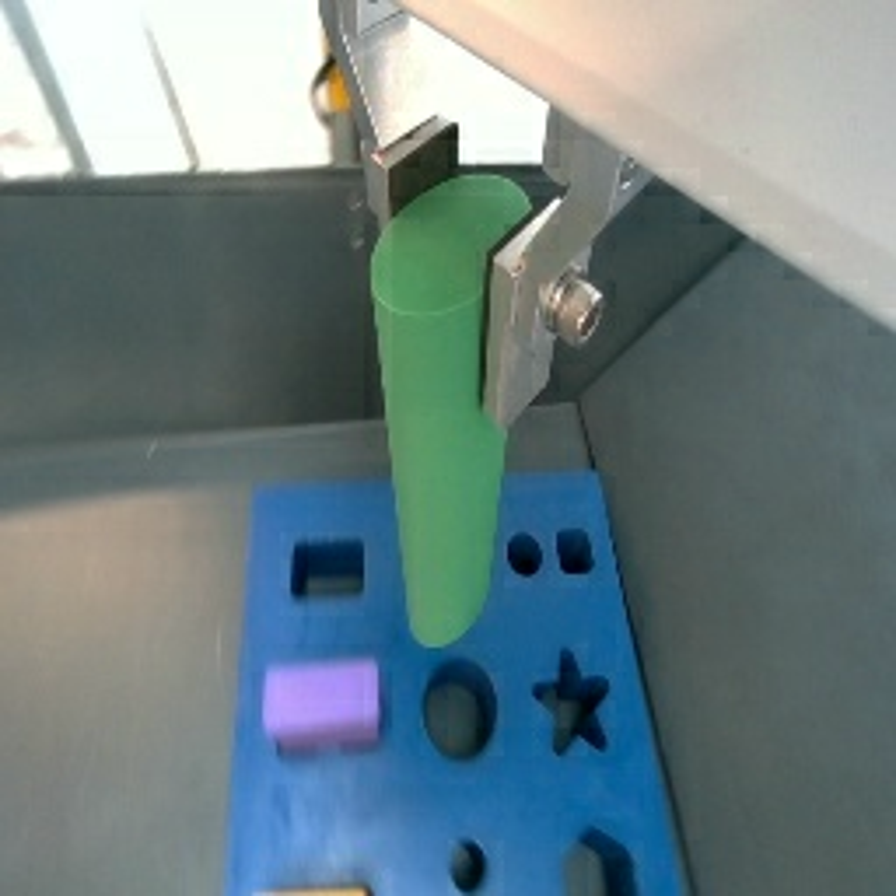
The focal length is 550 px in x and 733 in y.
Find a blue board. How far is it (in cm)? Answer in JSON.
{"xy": [386, 820], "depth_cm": 28.1}
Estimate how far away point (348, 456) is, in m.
0.42
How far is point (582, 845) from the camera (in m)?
0.32
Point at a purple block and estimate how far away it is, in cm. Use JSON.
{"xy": [309, 705], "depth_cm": 25.2}
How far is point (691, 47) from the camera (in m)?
0.06
